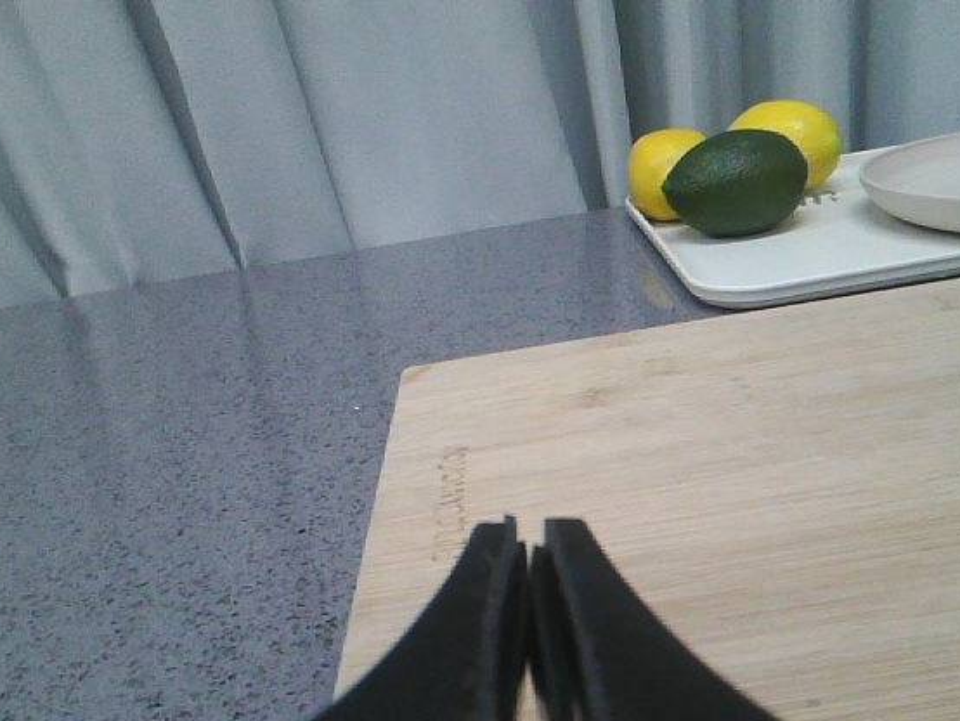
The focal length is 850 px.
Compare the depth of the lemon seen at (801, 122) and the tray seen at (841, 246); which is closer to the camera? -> the tray
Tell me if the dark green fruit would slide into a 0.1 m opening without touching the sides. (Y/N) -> Y
